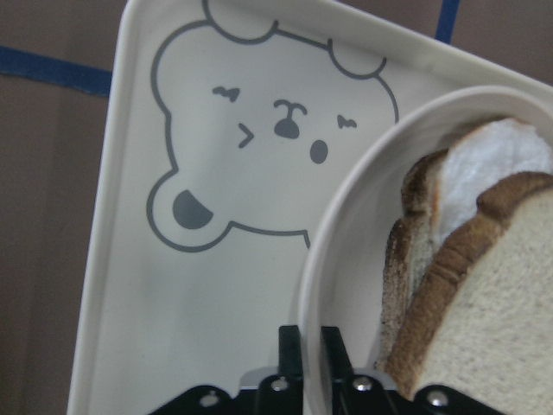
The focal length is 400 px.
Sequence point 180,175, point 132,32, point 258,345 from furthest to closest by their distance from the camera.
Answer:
point 258,345, point 180,175, point 132,32

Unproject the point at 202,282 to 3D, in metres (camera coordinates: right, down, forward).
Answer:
(-0.033, 0.031, 0.172)

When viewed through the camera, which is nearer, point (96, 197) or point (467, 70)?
point (96, 197)

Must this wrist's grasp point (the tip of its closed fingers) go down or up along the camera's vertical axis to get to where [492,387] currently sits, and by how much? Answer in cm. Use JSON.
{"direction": "down", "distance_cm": 2.6}

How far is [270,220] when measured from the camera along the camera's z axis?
0.180 metres

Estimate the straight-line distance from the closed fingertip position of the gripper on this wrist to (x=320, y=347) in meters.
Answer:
0.005

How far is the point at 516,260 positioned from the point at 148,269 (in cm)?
15.5

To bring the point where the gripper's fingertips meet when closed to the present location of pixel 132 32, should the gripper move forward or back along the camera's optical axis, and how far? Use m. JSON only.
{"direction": "back", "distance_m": 0.018}

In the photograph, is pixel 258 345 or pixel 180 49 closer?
pixel 180 49

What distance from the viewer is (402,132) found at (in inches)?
7.16

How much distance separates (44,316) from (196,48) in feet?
0.390

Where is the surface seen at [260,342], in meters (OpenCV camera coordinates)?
(-0.009, 0.062, 0.186)

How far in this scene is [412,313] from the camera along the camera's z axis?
0.566 ft

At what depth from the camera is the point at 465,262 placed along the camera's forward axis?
16.0 centimetres

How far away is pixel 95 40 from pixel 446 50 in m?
0.152

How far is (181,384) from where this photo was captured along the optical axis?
0.572 ft

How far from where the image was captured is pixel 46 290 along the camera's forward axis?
0.152 m

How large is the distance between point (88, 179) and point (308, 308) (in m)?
0.104

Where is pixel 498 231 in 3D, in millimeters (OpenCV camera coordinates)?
(87, 9, 160)

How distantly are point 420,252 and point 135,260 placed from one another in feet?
0.391

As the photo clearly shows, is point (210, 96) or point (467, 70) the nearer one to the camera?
point (210, 96)

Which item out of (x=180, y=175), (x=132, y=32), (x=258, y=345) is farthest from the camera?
(x=258, y=345)

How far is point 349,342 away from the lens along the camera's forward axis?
7.52 inches

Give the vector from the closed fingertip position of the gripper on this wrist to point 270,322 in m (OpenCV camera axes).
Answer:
(-0.017, -0.005, 0.027)

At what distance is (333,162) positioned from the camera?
188mm

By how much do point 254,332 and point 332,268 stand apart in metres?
0.046

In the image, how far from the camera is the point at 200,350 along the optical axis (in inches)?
6.92
